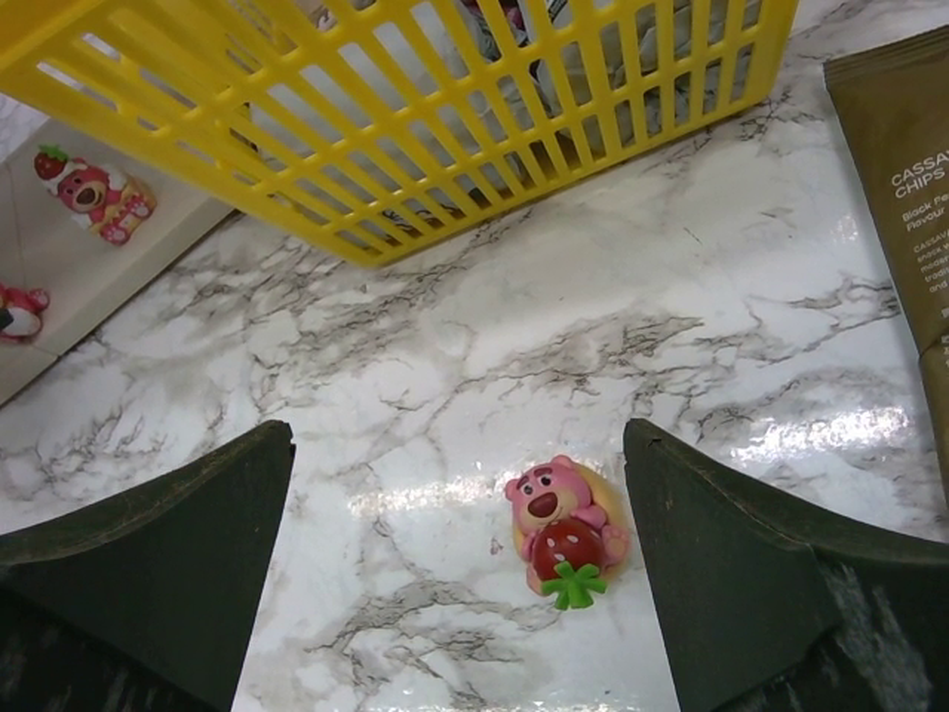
Prompt: Is the pink bear toy at (552,493) on the right-hand or left-hand side of the yellow basket at (172,80) in this picture?
Response: Right.

Prompt: If the pink bear toy at (552,493) were picked up and set down at the small red-pink toy at (110,200), which way would it have moved across the image: left or right?
Response: Left.

Prompt: The small red-pink toy at (110,200) doesn't move. Which direction in the frame, up or down, does the pink bear toy at (552,493) have to travel to reach it?
Response: Up.

Prompt: If the yellow basket at (172,80) were slid to the pink bear toy at (552,493), which way would it move in the image, down or up?
Response: Down.

Prompt: If the gripper picked up the small red-pink toy at (110,200), would it bring it closer to the camera or farther from the camera to place it at the pink bear toy at (552,493)?
Response: Closer.

Prompt: When the yellow basket at (172,80) is the comparison point, does the small red-pink toy at (110,200) sit closer to the camera or farther from it?
Response: Farther.

